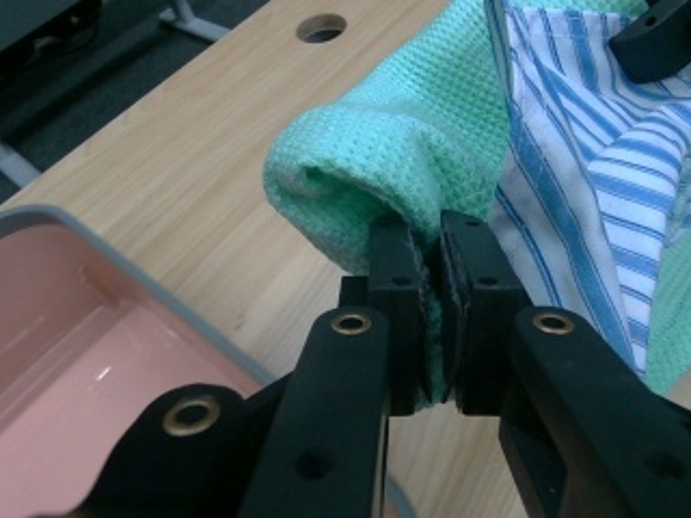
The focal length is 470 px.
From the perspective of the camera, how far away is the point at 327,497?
4.7 cm

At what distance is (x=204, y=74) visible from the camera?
45.0cm

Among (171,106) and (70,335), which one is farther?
(171,106)

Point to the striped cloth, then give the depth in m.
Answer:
(590, 162), 0.112 m

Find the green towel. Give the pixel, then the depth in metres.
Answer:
(409, 130), 0.102 metres

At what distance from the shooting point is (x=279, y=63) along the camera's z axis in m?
0.44

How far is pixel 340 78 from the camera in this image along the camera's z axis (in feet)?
1.35

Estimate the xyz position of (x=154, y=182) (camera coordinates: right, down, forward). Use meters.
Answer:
(-0.149, -0.060, 0.383)

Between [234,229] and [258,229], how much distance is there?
0.058 feet

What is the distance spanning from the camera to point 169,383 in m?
0.28

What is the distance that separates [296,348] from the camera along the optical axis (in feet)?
0.92

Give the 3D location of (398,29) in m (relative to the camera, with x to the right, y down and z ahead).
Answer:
(0.050, -0.215, 0.434)

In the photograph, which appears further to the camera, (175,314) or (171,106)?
(171,106)

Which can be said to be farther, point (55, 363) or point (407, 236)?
point (55, 363)

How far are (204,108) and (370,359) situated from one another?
0.41 meters

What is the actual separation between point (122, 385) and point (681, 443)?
0.972 ft

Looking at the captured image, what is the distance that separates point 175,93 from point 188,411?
436 millimetres

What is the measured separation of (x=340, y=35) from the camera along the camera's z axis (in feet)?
1.46

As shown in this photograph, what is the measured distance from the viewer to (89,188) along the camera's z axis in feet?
1.29
